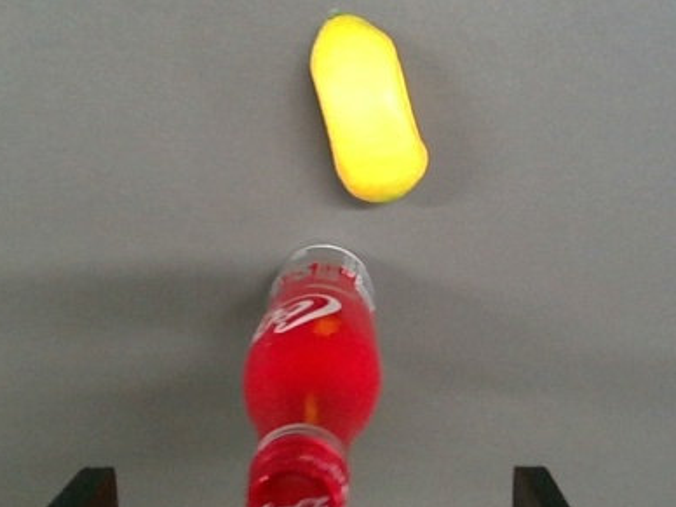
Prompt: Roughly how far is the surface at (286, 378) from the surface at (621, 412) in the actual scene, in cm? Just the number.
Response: 24.1

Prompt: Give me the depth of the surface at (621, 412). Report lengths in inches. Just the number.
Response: 14.9

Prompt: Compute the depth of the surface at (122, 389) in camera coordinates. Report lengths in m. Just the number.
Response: 0.372

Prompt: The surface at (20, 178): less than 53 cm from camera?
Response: yes

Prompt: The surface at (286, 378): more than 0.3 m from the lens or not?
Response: no

